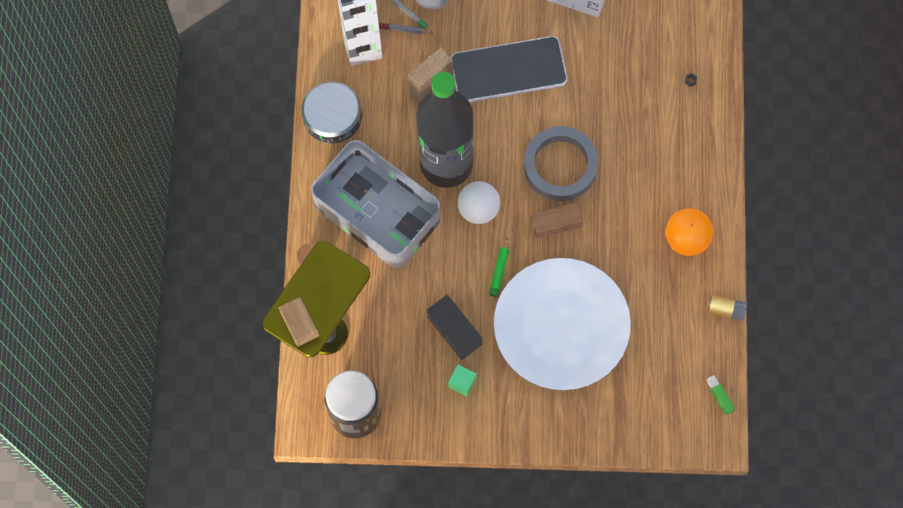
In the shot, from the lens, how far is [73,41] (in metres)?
2.897

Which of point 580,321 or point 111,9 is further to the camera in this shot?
point 111,9

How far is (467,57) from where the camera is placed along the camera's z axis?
9.304 feet

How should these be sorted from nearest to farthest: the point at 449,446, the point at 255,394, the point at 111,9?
the point at 449,446, the point at 111,9, the point at 255,394

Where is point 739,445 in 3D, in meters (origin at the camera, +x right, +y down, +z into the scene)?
(0.392, 0.261, 2.671)

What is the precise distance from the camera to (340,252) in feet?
8.418

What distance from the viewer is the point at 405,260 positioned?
8.989 feet

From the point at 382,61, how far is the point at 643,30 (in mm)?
383

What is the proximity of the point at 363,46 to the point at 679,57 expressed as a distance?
458 millimetres

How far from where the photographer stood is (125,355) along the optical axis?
11.083ft

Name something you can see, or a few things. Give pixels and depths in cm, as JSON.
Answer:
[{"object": "plate", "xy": [562, 324], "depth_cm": 272.0}, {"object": "marker", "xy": [499, 269], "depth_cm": 273.4}]

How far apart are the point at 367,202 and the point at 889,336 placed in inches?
51.68

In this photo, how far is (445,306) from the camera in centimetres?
269.5

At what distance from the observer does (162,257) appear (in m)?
3.726

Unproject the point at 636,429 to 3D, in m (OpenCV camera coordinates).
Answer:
(0.253, 0.239, 2.679)

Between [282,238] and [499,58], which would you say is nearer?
[499,58]

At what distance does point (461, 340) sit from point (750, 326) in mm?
1137

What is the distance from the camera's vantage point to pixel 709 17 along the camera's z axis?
2859 mm
